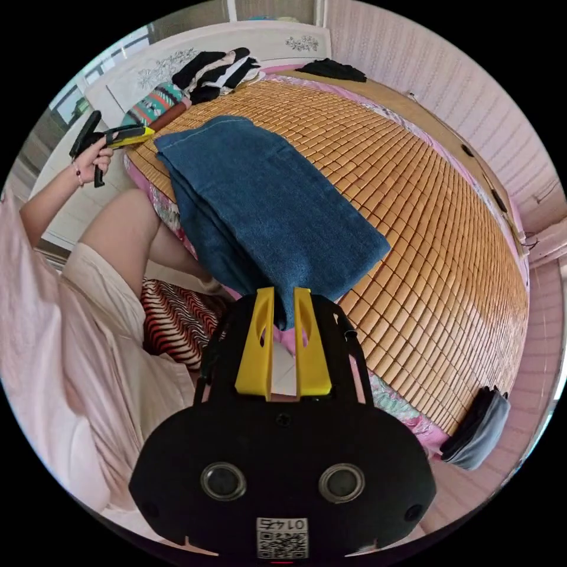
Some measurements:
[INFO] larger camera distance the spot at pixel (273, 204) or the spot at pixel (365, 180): The spot at pixel (365, 180)
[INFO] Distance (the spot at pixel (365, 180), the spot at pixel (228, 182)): 11.6 inches
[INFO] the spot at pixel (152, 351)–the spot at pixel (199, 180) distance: 13.4 inches
